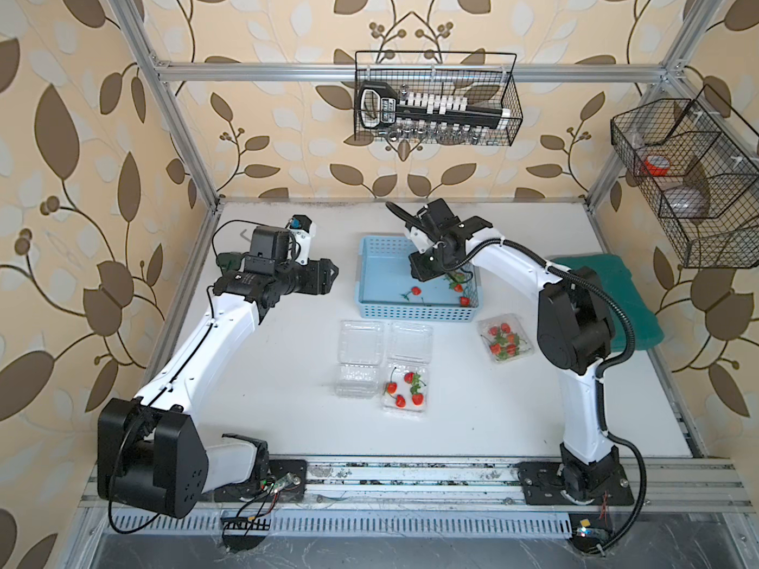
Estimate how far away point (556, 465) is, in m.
0.769
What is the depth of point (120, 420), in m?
0.409
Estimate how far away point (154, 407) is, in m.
0.423
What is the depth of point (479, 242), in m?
0.673
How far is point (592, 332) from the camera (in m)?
0.562
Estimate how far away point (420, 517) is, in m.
0.723
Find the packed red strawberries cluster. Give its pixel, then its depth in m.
(505, 345), 0.925 m
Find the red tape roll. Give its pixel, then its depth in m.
(659, 171), 0.842 m
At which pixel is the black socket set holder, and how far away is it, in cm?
(416, 116), 86.7 cm
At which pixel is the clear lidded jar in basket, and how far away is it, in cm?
(674, 199), 73.5 cm
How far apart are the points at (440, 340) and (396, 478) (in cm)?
30.2
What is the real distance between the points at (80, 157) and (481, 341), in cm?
89.9
